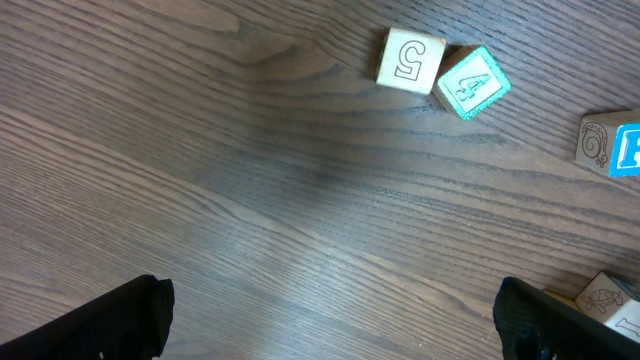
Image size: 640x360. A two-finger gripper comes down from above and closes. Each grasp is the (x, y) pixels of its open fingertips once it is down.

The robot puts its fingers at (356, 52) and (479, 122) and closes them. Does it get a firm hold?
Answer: Yes

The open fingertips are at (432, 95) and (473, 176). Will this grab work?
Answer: No

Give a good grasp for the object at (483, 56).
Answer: [[414, 111], [460, 18]]

